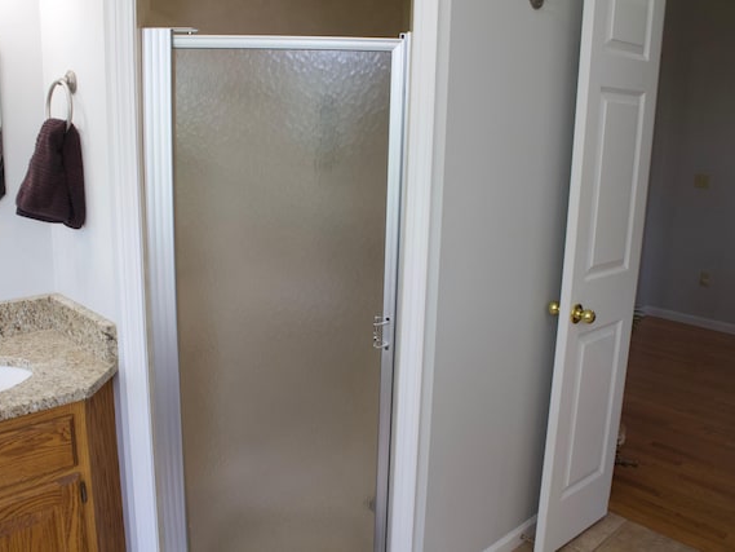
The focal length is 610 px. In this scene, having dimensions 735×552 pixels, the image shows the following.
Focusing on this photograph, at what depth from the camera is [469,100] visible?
168 cm

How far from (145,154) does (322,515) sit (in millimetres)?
1239

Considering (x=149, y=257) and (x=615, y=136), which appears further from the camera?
(x=615, y=136)

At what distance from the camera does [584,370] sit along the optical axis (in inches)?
83.6

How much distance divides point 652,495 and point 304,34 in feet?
8.22

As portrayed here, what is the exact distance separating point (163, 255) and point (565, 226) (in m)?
1.35

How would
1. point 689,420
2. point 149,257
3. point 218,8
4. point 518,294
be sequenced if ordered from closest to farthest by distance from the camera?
1. point 149,257
2. point 518,294
3. point 218,8
4. point 689,420

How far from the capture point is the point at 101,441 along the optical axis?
1.59 metres

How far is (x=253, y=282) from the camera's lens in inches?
69.3

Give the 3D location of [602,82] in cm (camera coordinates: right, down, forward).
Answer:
(74, -61, 191)

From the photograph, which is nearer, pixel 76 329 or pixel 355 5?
pixel 76 329

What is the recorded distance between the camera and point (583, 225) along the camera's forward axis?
1.96 m

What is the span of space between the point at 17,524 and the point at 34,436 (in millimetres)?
213

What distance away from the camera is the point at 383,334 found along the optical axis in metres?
1.80

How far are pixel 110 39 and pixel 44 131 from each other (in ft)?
1.13

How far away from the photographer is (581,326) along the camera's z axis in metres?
2.05

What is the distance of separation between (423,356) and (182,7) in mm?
1685

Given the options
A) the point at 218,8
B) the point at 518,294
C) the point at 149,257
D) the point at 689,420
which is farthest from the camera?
the point at 689,420

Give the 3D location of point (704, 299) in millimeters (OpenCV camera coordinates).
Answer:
(2849, 197, 5143)

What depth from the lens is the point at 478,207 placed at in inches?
70.5

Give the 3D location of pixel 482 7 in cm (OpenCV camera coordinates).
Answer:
(31, -73, 165)

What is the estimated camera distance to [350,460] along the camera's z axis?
1922 mm
